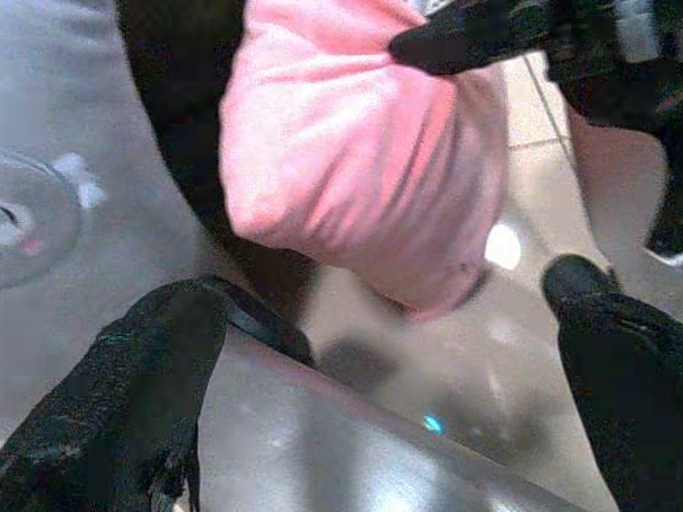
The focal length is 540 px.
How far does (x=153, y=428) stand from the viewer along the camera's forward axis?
0.230 ft

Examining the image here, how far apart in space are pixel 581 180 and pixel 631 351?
38.3cm

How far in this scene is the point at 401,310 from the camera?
0.610m

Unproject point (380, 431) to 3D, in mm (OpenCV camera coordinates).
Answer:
(11, 49, 147)

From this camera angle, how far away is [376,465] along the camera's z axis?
139 millimetres

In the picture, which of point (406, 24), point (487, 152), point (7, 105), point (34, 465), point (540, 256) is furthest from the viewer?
point (540, 256)

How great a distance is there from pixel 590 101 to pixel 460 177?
3.70 inches

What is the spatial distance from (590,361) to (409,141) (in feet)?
0.756

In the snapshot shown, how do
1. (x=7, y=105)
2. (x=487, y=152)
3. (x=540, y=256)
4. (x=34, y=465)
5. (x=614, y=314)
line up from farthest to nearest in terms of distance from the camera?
(x=540, y=256), (x=487, y=152), (x=7, y=105), (x=614, y=314), (x=34, y=465)

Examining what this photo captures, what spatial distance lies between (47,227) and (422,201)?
210 mm

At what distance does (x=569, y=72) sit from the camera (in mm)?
249

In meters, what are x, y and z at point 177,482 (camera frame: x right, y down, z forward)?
(-0.025, 0.034, 0.078)

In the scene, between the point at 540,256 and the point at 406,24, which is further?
the point at 540,256

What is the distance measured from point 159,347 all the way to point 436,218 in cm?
30.5

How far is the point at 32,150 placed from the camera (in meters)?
0.224

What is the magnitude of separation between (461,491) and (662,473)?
0.215ft

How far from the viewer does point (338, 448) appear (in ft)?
0.478

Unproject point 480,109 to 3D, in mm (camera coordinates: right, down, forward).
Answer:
(91, -96, 352)

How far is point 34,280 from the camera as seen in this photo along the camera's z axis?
0.808ft

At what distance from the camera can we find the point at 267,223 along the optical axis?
0.268 m

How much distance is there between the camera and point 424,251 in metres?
0.386

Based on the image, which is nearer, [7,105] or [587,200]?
[7,105]

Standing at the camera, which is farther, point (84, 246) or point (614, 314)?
point (84, 246)
